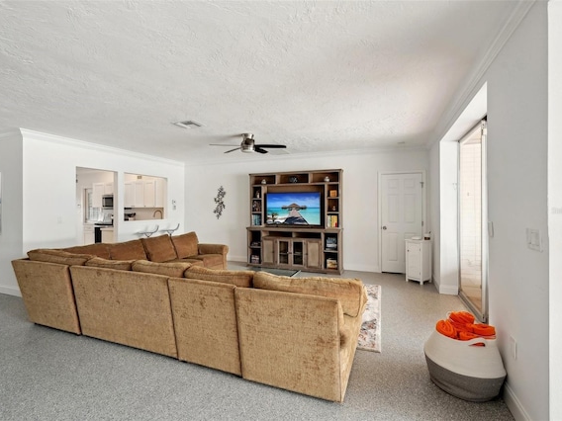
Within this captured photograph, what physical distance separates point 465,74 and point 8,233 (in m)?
6.10

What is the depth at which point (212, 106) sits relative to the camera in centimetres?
327

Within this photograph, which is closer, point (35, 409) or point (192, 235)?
point (35, 409)

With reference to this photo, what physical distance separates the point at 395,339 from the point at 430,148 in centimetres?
371

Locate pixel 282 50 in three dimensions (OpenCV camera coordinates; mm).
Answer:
(8, -1174, 2168)

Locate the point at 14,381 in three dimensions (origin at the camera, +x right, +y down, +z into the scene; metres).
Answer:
(-2.05, 1.32, 2.18)

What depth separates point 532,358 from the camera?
5.55 feet

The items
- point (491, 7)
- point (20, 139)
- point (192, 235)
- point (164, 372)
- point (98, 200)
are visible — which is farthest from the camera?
point (98, 200)

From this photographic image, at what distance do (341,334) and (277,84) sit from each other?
220 centimetres

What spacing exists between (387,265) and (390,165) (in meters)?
1.95

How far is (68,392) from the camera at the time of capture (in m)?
2.07

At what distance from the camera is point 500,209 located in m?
2.14

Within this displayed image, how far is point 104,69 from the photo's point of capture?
237 centimetres

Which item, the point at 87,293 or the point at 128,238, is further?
the point at 128,238

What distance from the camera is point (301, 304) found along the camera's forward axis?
1968 mm

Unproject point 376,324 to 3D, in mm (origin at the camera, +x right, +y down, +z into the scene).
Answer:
(1059, 1275, 3328)

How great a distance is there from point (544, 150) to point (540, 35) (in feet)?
1.98

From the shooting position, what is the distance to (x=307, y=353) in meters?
2.00

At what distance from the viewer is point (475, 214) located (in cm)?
418

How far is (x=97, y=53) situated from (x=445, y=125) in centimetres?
390

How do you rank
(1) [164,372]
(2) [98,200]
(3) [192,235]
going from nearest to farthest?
(1) [164,372] → (3) [192,235] → (2) [98,200]

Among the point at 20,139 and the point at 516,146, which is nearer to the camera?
the point at 516,146

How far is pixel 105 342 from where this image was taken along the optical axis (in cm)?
282
